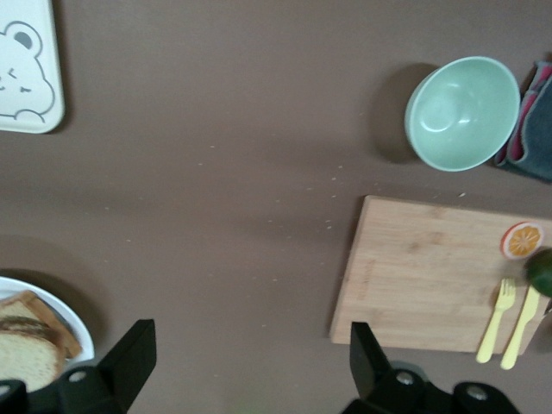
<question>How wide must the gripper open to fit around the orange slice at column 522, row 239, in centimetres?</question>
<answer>6.0 cm</answer>
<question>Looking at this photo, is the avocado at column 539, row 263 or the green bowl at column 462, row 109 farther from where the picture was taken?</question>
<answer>The avocado</answer>
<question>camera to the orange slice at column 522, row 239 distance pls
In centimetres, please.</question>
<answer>45.8 cm</answer>
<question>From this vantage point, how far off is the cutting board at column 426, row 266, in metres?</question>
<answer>0.469 m</answer>
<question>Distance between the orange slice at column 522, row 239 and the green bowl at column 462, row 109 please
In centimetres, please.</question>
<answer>21.1 cm</answer>
